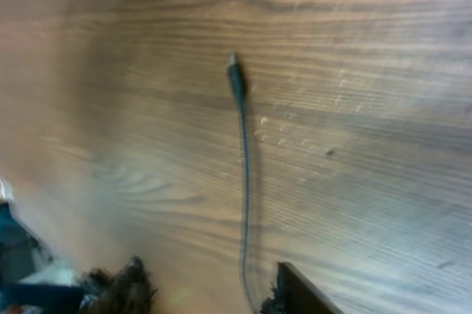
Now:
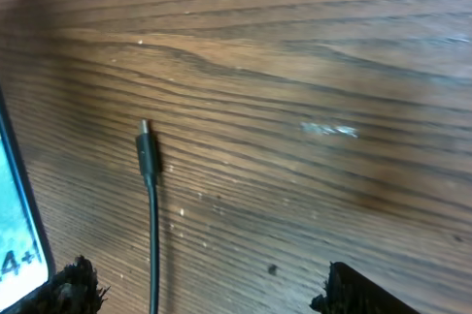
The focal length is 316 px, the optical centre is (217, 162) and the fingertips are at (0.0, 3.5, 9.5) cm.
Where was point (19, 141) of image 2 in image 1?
[133, 84]
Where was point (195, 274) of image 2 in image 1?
[276, 164]
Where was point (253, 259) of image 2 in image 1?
[317, 146]
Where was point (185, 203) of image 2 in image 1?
[265, 112]
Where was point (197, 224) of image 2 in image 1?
[274, 126]
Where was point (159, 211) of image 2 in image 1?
[246, 123]
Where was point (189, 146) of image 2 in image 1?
[265, 68]
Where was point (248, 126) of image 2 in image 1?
[308, 46]
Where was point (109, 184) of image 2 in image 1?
[211, 108]
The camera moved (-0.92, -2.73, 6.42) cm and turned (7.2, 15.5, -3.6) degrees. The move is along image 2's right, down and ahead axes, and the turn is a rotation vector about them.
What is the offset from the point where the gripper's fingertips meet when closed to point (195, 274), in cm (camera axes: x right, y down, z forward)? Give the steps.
Same point in image 1: (276, 164)
Lens distortion: small
With the camera's turn undone = (276, 164) rotated by (-7.2, -15.5, 3.6) degrees = (188, 205)
Parallax in y = 205 − 274 = -69 px
Pixels from centre = 205 − 162 = 43 px
Depth = (focal length × move down − pixels from centre × move ahead) ÷ parallax = (316 × (-2.73) − 43 × 6.42) ÷ (-69) = (-862.68 − 276.06) ÷ (-69) = -1138.74 ÷ (-69) = 16.5 cm
Right of the camera = (x − centre x) × depth ÷ focal length = (195 − 217) × 16.5 ÷ 316 = -1.1 cm
Down from the camera = (y − centre y) × depth ÷ focal length = (274 − 162) × 16.5 ÷ 316 = 5.8 cm
From the fingertips = (right, down, depth) − fingertips = (-1.1, 5.8, 16.5) − (0.0, 3.5, 9.5) = (-1.1, 2.3, 7.0) cm
Between the fingers? no
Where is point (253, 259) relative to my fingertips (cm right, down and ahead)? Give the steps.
Same point in image 1: (317, 146)
Lens distortion: small
With the camera's turn undone = (317, 146) rotated by (-7.2, -15.5, 3.6) degrees = (228, 189)
Parallax in y = 189 − 259 = -70 px
Pixels from centre = 189 − 162 = 27 px
Depth = (focal length × move down − pixels from centre × move ahead) ÷ parallax = (316 × (-2.73) − 27 × 6.42) ÷ (-70) = (-862.68 − 173.34) ÷ (-70) = -1036.02 ÷ (-70) = 14.8 cm
Right of the camera = (x − centre x) × depth ÷ focal length = (253 − 217) × 14.8 ÷ 316 = 1.7 cm
Down from the camera = (y − centre y) × depth ÷ focal length = (259 − 162) × 14.8 ÷ 316 = 4.5 cm
From the fingertips = (right, down, depth) − fingertips = (1.7, 4.5, 14.8) − (0.0, 3.5, 9.5) = (1.7, 1.0, 5.3) cm
Between the fingers? no
